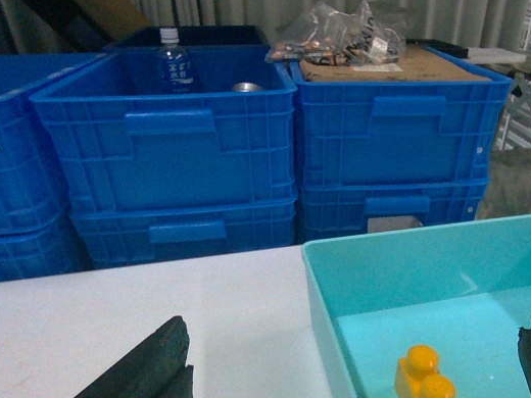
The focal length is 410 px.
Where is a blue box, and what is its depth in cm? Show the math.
Pixel: (138, 147)
Opposite edges: (51, 135), (291, 121)
Size in pixels = sqrt((291 - 51)**2 + (135 - 121)**2) = 240 px
True size ~ 29.0 cm
Depth = focal length * true size / size in pixels = 410 * 29.0 / 240 = 49.5 cm
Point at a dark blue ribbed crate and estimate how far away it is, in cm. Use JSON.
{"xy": [27, 188], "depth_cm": 48.6}
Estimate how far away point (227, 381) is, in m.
0.385
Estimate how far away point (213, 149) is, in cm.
53.7
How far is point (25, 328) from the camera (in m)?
0.447
